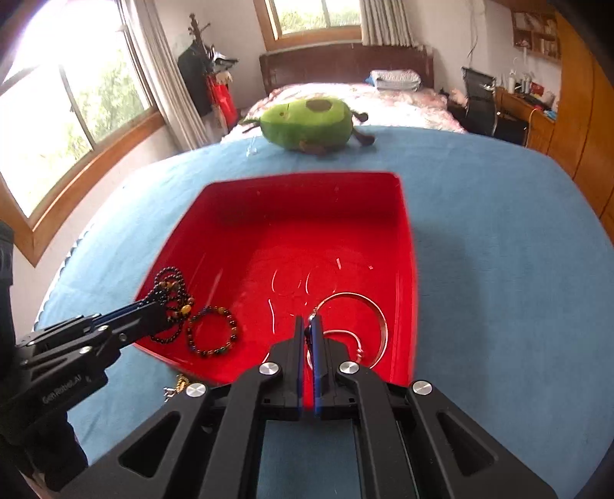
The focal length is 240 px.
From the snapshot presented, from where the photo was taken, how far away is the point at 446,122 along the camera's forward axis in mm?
1210

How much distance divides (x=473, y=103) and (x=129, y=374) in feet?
8.524

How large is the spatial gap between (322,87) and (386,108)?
2.521 feet

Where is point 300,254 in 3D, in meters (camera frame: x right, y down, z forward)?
(-0.008, -0.009, 0.276)

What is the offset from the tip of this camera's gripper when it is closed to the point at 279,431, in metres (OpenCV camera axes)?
(-0.025, 0.107, 0.033)

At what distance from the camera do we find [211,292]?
0.869 ft

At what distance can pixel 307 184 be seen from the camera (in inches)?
10.60

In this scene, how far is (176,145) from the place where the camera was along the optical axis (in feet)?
5.305

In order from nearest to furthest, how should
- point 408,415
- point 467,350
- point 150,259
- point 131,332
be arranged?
point 408,415
point 131,332
point 467,350
point 150,259

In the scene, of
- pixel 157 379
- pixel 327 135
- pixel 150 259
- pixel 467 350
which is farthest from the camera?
pixel 327 135

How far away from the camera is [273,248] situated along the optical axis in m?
0.289

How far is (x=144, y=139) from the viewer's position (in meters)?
1.297

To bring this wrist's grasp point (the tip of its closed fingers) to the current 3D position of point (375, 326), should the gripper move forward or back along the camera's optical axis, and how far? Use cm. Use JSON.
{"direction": "forward", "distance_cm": 7.8}

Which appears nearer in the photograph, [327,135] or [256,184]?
[256,184]

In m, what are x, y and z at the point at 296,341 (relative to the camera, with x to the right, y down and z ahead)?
(-0.005, 0.034, 0.097)

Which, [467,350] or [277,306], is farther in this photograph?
[277,306]

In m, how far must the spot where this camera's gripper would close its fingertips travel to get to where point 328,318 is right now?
0.097

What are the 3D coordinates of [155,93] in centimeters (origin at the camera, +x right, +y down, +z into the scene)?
(-119.3, -132.9, 120.0)

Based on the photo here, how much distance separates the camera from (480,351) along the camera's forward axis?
0.545 ft

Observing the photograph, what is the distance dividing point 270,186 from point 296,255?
9.2 centimetres

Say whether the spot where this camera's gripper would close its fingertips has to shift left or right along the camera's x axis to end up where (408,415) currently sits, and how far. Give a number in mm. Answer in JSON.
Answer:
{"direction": "right", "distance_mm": 33}

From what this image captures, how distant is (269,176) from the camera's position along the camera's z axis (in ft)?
0.888

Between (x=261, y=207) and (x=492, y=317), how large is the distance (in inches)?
12.14

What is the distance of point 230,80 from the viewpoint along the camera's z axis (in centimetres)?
171.5

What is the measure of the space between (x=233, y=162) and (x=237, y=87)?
2.455 m

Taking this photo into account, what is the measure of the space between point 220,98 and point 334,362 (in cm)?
239.0

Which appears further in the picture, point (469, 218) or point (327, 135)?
point (327, 135)
